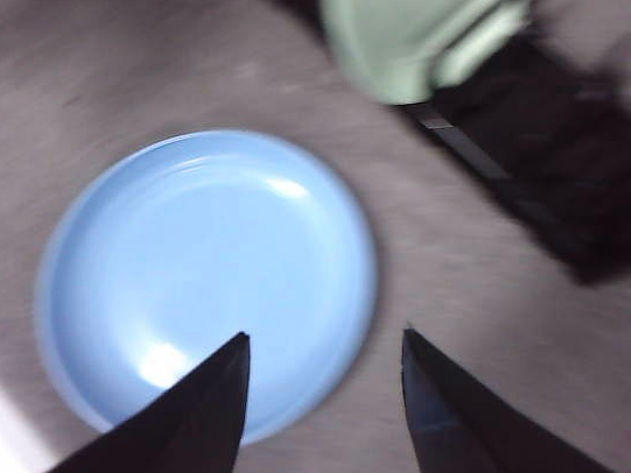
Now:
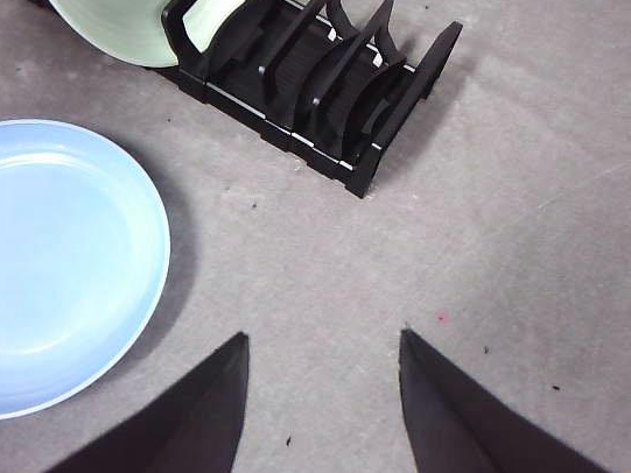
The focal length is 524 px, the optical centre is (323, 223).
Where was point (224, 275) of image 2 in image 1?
hidden
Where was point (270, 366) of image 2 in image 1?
hidden
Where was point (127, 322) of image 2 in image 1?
[309, 371]
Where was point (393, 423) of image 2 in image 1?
out of view
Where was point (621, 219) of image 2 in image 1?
out of view
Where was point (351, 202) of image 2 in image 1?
[563, 284]
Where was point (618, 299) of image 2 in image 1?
out of view
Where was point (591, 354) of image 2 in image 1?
out of view
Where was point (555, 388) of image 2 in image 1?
out of view
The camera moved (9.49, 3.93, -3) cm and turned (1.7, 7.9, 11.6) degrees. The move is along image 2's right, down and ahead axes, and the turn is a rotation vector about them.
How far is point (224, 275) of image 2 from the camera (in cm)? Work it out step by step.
Match in image 1: hidden, so can't triangulate
Depth ≈ 37.3 cm
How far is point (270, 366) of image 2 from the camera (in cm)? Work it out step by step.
Match in image 1: hidden, so can't triangulate
Depth ≈ 35.4 cm
